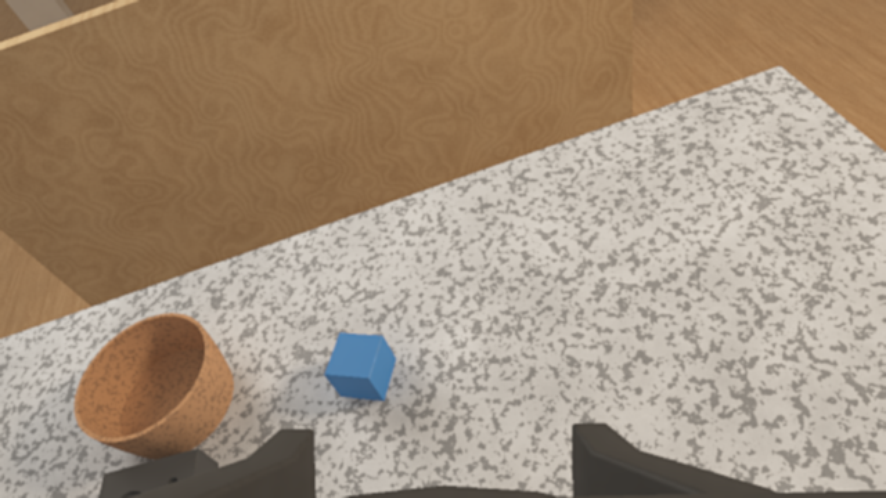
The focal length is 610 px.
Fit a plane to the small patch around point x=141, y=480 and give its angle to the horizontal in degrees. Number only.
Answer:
0
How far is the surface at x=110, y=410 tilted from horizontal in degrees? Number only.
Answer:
81
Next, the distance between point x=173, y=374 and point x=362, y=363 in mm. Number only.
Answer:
159
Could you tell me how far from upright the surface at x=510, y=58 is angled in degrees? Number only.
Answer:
0
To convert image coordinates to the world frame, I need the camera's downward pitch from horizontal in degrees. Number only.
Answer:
48
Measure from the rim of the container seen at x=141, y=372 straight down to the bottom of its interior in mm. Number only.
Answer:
38
